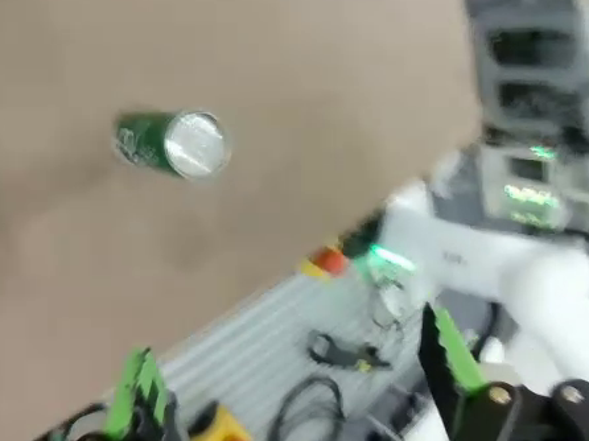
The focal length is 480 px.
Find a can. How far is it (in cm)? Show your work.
Location: (171, 143)
Edges: (170, 174), (172, 112)
Size in pixels = √((172 - 170)² + (174 - 112)²) = 62 px
Real size ≈ 4.7 cm
Distance from the camera = focal length · real size / size in pixels = 480 · 4.7 / 62 = 36.4 cm
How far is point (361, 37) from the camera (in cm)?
61.8
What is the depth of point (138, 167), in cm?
46.2
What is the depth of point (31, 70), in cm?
37.6
